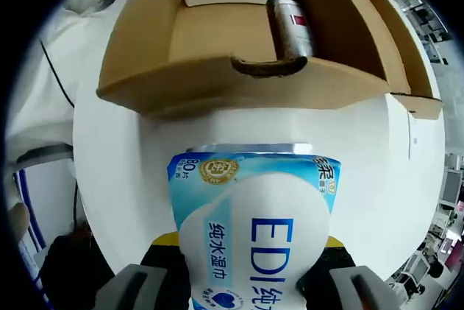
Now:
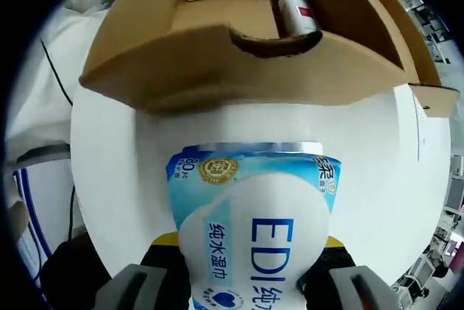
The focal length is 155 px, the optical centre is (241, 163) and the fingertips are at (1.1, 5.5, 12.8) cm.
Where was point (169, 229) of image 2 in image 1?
[169, 228]
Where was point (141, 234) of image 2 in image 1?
[143, 231]
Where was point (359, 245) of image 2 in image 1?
[357, 244]
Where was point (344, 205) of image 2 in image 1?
[342, 204]
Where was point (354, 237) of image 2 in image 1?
[352, 236]
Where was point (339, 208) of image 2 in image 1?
[337, 208]
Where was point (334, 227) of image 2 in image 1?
[333, 226]
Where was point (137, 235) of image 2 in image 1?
[138, 232]
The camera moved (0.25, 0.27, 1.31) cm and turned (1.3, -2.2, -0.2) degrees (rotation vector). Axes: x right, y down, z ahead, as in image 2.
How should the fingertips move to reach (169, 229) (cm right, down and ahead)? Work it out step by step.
Match in image 1: (169, 228)
Lens distortion: too large to triangulate
Depth ≈ 13.3 cm
Right of the camera ≈ -7.2 cm
Down from the camera ≈ 6.6 cm
Offset = (right, down, depth) - fingertips = (-7.2, 6.6, 13.3) - (1.1, 5.5, 12.8) = (-8.3, 1.1, 0.5) cm
Would the fingertips close on that exact spot? no
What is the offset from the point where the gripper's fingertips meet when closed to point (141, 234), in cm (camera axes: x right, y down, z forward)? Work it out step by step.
Match in image 1: (143, 231)
Lens distortion: too large to triangulate
Depth ≈ 13.3 cm
Right of the camera ≈ -11.2 cm
Down from the camera ≈ 7.9 cm
Offset = (right, down, depth) - fingertips = (-11.2, 7.9, 13.3) - (1.1, 5.5, 12.8) = (-12.3, 2.4, 0.5) cm
Would the fingertips close on that exact spot? no
